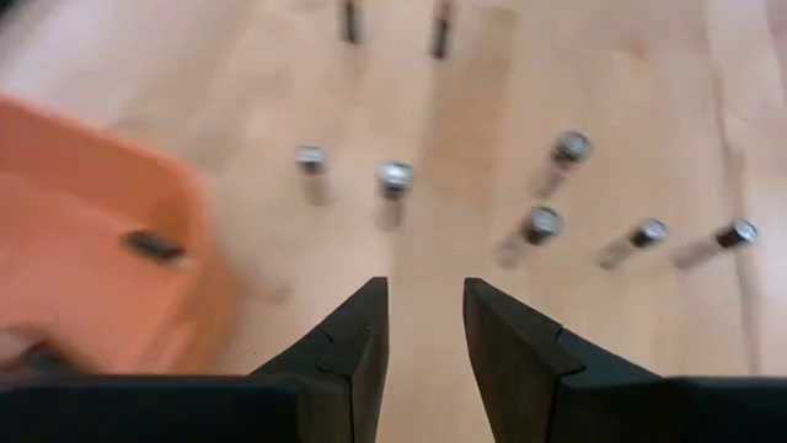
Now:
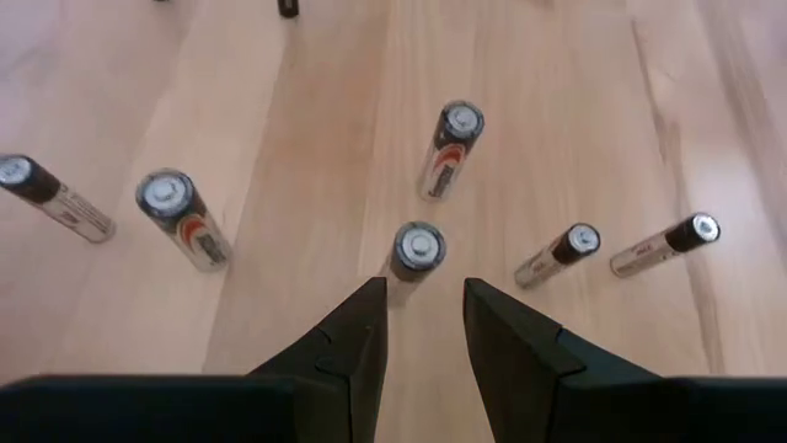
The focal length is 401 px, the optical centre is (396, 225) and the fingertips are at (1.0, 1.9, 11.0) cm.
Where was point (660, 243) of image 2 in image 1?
[712, 239]
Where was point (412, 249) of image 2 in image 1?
[539, 221]
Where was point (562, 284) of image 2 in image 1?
[634, 267]
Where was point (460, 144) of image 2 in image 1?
[571, 162]
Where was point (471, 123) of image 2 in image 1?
[582, 148]
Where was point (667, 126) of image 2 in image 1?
[733, 156]
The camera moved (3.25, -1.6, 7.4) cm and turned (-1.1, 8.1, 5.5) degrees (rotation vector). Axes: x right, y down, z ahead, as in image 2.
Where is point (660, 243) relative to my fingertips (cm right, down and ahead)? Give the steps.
In image 1: (712, 239)
Lens distortion: small
With the camera's turn undone = (712, 239) rotated by (1.1, -8.1, -5.5) degrees = (628, 205)
Shift in y = 205 - 243 = -38 px
Pixels from centre = 205 - 225 = -20 px
Depth = (focal length * move down - pixels from centre * move ahead) / shift = (401 * (-1.6) - (-20) * 7.4) / (-38) = (-641.6 - (-148)) / (-38) = -493.6 / (-38) = 13.0 cm
Right of the camera = (x - centre x) * depth / focal length = (660 - 396) * 13.0 / 401 = 8.6 cm
Down from the camera = (y - centre y) * depth / focal length = (243 - 225) * 13.0 / 401 = 0.6 cm
Offset = (right, down, depth) - fingertips = (8.6, 0.6, 13.0) - (1.0, 1.9, 11.0) = (7.6, -1.3, 2.0) cm
Would closing now pinch that exact spot? no
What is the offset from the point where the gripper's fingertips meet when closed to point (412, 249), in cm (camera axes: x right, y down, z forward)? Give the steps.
In image 1: (539, 221)
Lens distortion: small
With the camera's turn undone = (539, 221) rotated by (1.1, -8.1, -5.5) degrees = (477, 203)
Shift in x = 477 - 412 = 65 px
Pixels from centre = 477 - 396 = 81 px
Depth = (focal length * move right - pixels from centre * move ahead) / shift = (401 * 3.25 - 81 * 7.4) / 65 = (1303.25 - 599.4) / 65 = 703.85 / 65 = 10.8 cm
Right of the camera = (x - centre x) * depth / focal length = (412 - 396) * 10.8 / 401 = 0.4 cm
Down from the camera = (y - centre y) * depth / focal length = (249 - 225) * 10.8 / 401 = 0.6 cm
Offset = (right, down, depth) - fingertips = (0.4, 0.6, 10.8) - (1.0, 1.9, 11.0) = (-0.6, -1.3, -0.2) cm
Would closing now pinch that exact spot? maybe
